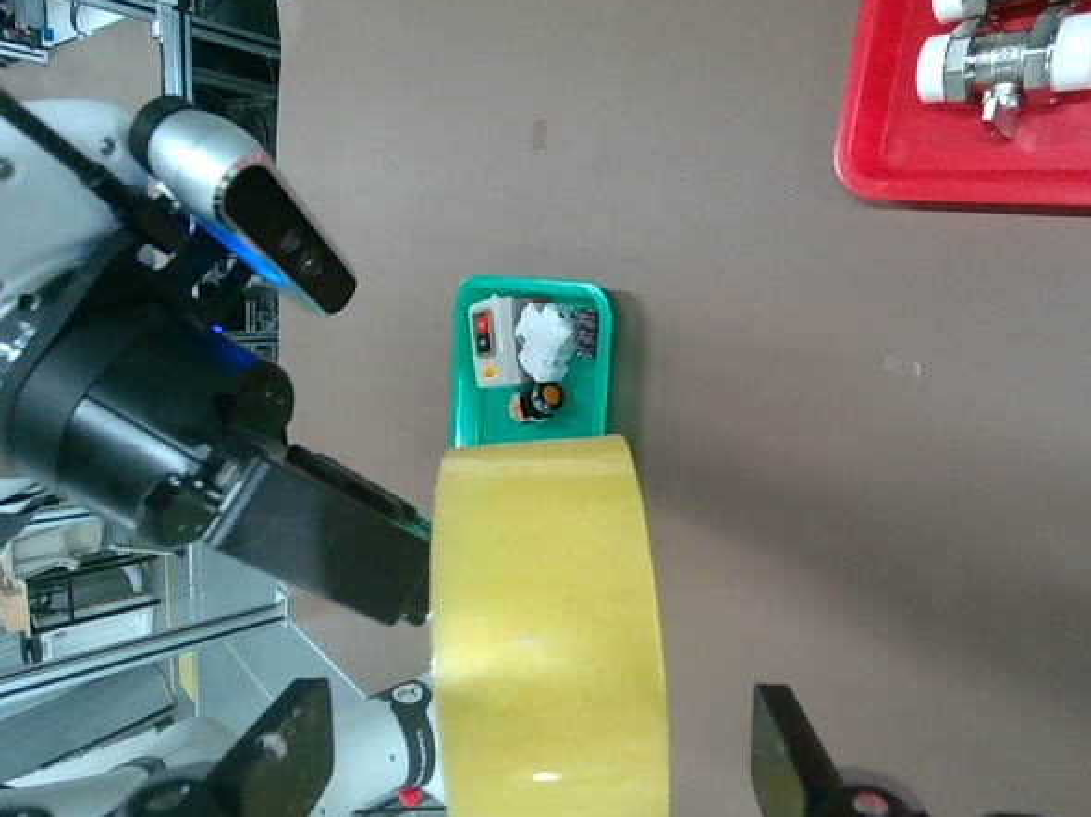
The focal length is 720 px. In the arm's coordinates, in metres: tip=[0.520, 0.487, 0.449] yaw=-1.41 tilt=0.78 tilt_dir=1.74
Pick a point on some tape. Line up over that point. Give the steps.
Tape: pixel (546, 640)
Spot straight below the gripper: (549, 699)
Offset right in the picture: about 0.010 m
Offset up in the picture: about 0.021 m
Picture right, in the arm's axes = (cos(yaw), sin(yaw)) = (cos(-1.41), sin(-1.41)) = (0.160, -0.987)
Picture up, in the arm's axes = (-sin(yaw), cos(yaw)) = (0.987, 0.160)
Move = offset right * picture right + offset up * picture up = 0.010 * (0.160, -0.987) + 0.021 * (0.987, 0.160) = (0.022, -0.007) m
Goal = tip + move = (0.520, 0.487) + (0.022, -0.007) = (0.542, 0.480) m
Distance to move = sqrt(0.022^2 + (-0.007)^2) = 0.023 m
Lined up to begin with (within 0.02 m)? 0.023 >= 0.02, so no
